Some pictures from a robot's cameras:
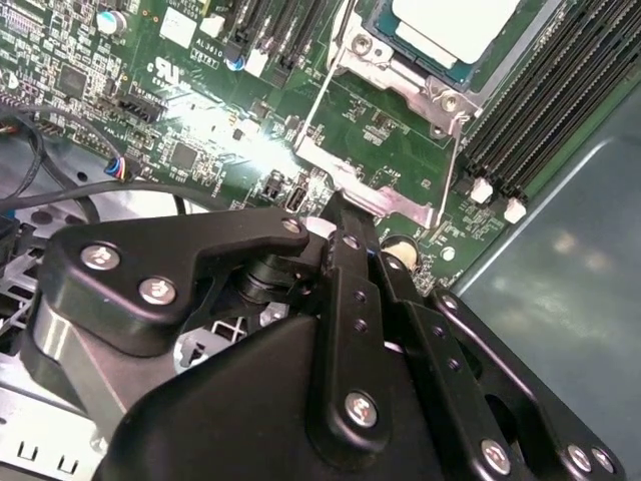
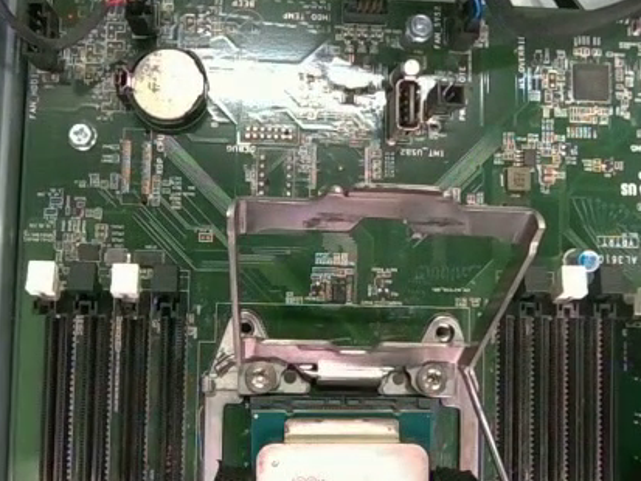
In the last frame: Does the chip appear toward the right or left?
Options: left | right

right

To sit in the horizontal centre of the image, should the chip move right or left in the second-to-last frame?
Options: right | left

right

